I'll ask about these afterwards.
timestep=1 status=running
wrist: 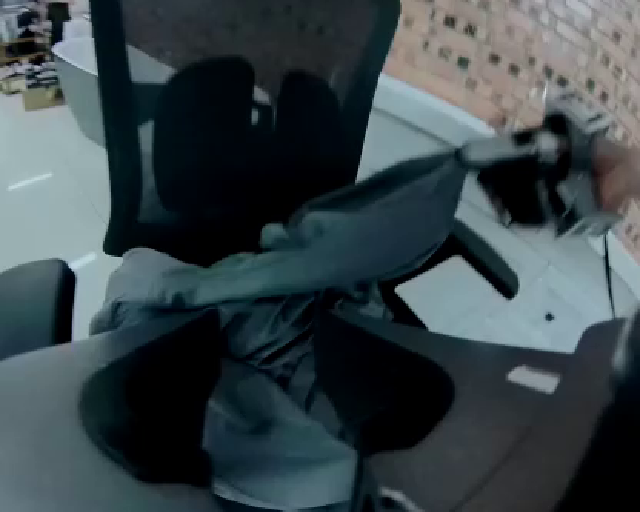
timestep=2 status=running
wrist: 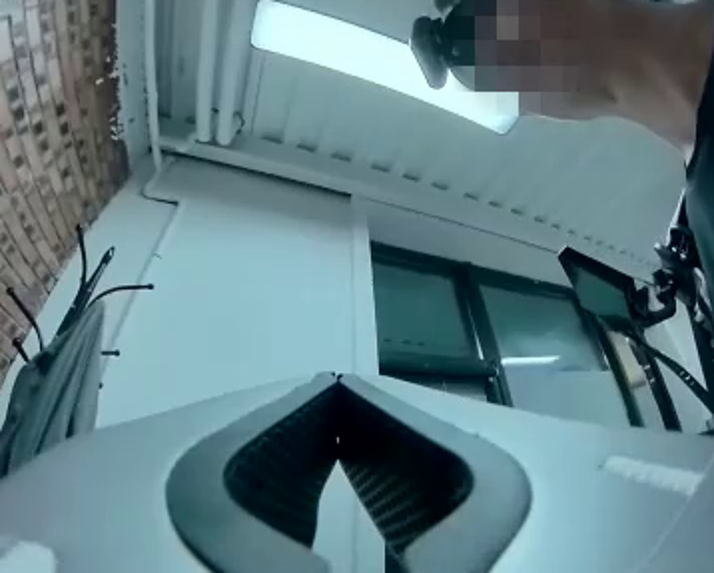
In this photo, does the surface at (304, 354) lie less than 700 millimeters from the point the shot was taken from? no
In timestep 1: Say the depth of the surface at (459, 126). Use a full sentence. The surface at (459, 126) lies at roughly 689 millimeters from the camera.
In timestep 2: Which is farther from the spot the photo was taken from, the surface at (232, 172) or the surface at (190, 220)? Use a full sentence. Checking the surface at (232, 172) against the surface at (190, 220), the farther from the camera turns out to be the surface at (232, 172).
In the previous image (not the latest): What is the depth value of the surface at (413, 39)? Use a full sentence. Measured from the camera, the surface at (413, 39) is 627 millimeters away.
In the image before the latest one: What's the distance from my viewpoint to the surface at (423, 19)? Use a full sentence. The distance between the lens and the surface at (423, 19) is 565 millimeters.
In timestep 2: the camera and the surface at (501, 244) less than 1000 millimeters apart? no
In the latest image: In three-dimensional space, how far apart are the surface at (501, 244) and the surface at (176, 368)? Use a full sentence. Measured point to point, the surface at (501, 244) and the surface at (176, 368) are 2255 millimeters apart.
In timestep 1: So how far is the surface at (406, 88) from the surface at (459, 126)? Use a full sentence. The segment joining the surface at (406, 88) and the surface at (459, 126) has a length of 245 millimeters.
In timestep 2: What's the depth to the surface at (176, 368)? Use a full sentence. From the lens, the surface at (176, 368) is about 997 millimeters away.
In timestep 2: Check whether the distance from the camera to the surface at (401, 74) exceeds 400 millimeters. yes
